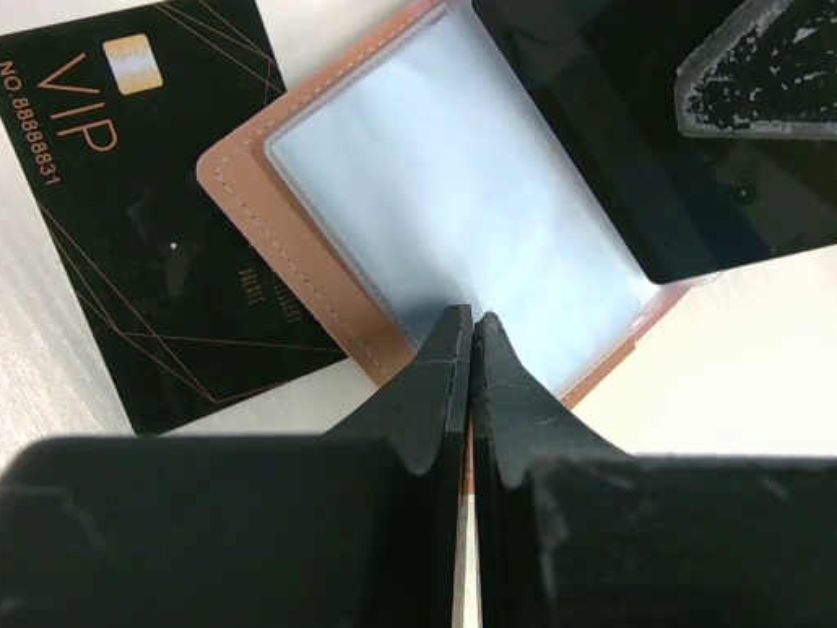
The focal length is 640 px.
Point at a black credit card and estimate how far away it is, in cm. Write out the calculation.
Pixel: (116, 100)
Opposite edges: (109, 15), (262, 391)
Span in pixels = √((262 - 109)² + (391 - 15)²) = 406 px
Actual span ≈ 8.4 cm
Distance = focal length × actual span / span in pixels = 640 × 8.4 / 406 = 13.2 cm
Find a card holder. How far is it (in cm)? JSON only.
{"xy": [403, 187], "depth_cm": 14.5}
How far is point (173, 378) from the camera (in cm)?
13.3
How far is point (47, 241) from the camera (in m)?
0.124
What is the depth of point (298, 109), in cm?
13.7
